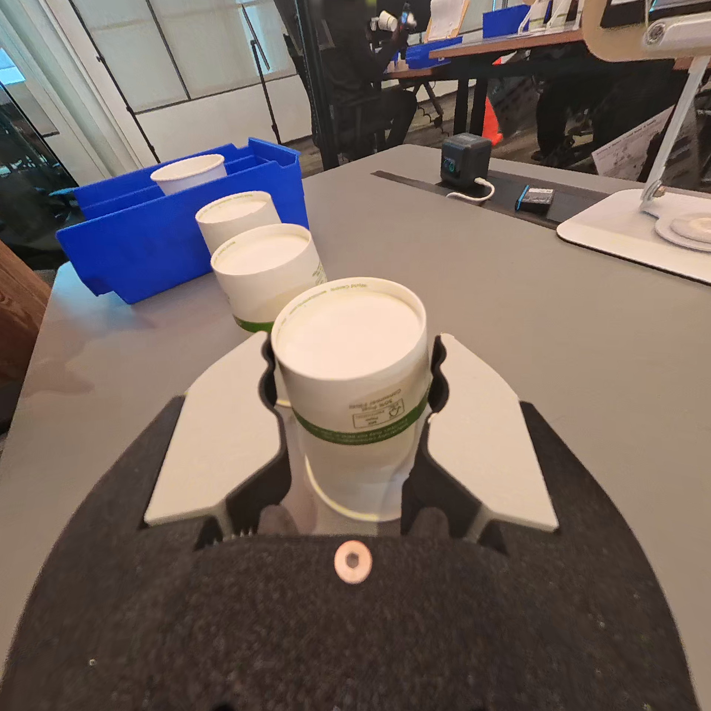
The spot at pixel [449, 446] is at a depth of 75 mm.
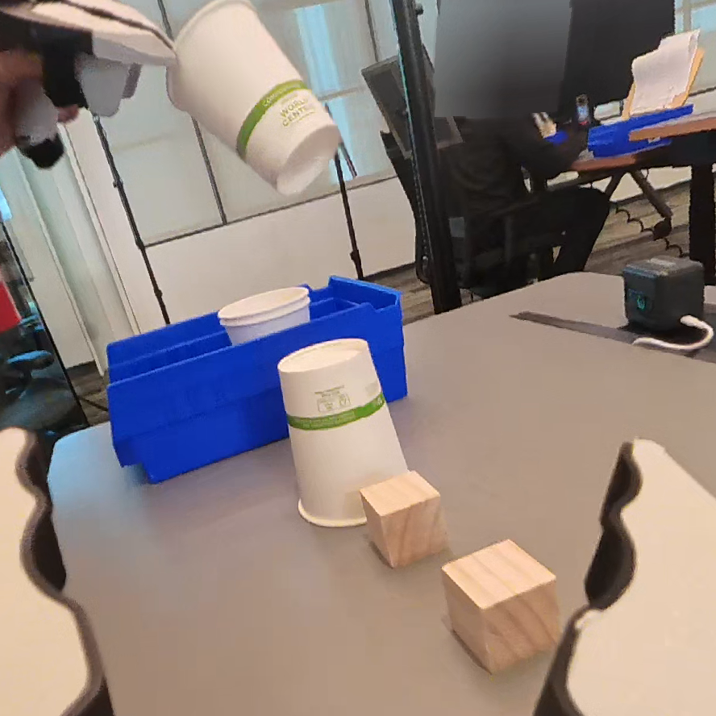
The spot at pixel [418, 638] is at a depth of 312 mm.
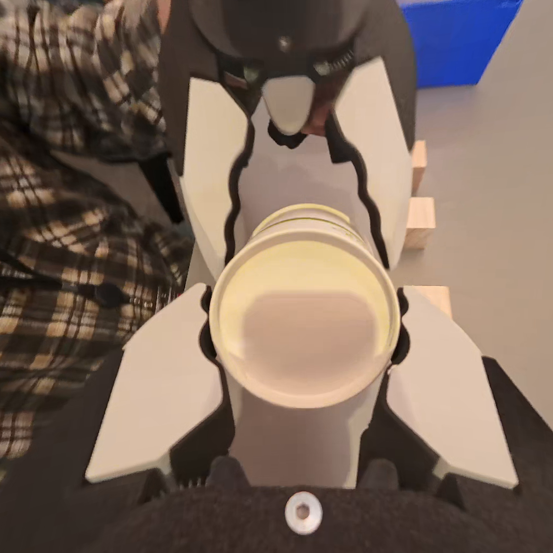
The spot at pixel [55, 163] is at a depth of 373 mm.
